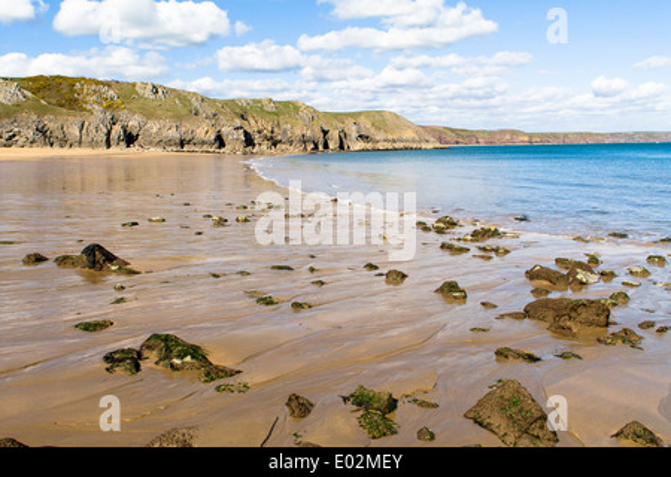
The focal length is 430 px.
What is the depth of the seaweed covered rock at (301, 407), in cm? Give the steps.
Edge pixels: (286, 400), (310, 413)
Physical size ≈ 29.6 cm
Apparent size = √((310 - 286)² + (413 - 400)²) = 27 px
Depth = focal length · physical size / apparent size = 430 · 29.6 / 27 = 471.4 cm
